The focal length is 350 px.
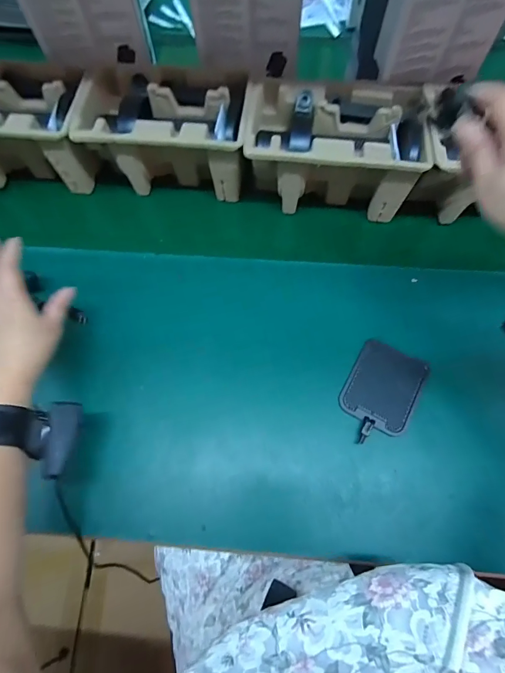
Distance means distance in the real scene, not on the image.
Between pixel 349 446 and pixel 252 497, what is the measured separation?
11.8 cm

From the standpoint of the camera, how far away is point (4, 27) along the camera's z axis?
0.705 metres

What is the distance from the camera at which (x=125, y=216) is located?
0.586m

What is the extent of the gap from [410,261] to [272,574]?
0.469 m

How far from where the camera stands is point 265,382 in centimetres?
42.5

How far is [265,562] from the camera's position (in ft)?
1.374

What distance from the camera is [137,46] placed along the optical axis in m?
0.537

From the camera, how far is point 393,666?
0.624 ft

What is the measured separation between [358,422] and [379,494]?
0.075 metres

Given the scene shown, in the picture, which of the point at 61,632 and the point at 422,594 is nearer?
the point at 422,594

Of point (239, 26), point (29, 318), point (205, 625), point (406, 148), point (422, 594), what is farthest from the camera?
point (239, 26)

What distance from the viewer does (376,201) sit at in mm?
482

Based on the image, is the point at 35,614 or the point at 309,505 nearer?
the point at 309,505

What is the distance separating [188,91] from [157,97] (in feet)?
0.147

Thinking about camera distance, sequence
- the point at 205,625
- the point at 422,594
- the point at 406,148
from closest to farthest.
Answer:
the point at 422,594
the point at 205,625
the point at 406,148

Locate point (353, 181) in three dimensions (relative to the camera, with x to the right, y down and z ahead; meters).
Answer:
(0.138, -0.212, 0.484)

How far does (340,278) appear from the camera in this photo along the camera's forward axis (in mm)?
474

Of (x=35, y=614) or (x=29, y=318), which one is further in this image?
(x=35, y=614)

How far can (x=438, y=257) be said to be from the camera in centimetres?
52.6

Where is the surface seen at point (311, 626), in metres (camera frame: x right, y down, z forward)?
(0.039, 0.190, 0.224)

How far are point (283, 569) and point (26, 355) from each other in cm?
35.3

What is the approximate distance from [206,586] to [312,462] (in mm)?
200

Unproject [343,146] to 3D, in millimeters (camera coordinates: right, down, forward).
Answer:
(109, -227, 425)
